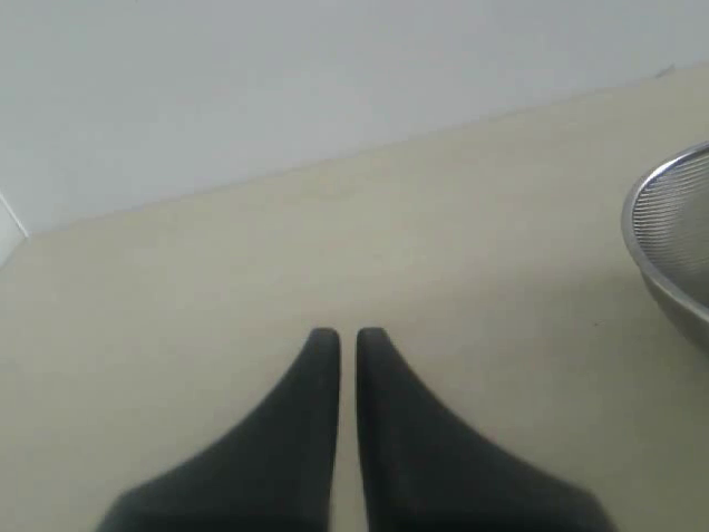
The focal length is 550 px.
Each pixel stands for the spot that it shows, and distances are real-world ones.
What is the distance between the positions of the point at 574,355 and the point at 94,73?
601 millimetres

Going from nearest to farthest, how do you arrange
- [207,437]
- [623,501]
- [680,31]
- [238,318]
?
[623,501]
[207,437]
[238,318]
[680,31]

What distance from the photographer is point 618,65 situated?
66.5 cm

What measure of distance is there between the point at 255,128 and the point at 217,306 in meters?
0.283

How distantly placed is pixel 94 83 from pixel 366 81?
0.324 m

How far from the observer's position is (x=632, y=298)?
379 mm

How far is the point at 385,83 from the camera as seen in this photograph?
66.5cm

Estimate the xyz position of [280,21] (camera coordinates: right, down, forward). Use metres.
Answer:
(-0.084, -0.278, 0.616)

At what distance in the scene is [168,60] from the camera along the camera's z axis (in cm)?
63.6

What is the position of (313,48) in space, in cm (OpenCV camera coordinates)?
(-4.8, -25.5, 63.6)

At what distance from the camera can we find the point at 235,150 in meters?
0.708

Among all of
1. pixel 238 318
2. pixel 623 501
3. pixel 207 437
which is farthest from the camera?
pixel 238 318

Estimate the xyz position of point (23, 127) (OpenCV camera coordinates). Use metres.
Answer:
(-0.409, -0.171, 0.678)

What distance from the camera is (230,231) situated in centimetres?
62.3

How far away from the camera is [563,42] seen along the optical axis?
0.646 metres

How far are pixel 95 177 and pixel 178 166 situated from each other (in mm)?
112

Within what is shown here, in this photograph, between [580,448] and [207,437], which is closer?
[580,448]

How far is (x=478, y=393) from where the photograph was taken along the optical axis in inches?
13.71

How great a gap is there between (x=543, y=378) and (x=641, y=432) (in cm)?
6.0

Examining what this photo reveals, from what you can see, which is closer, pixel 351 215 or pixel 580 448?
pixel 580 448

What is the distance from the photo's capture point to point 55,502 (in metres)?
0.367

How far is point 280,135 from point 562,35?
0.360 m

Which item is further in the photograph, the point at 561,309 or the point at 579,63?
the point at 579,63
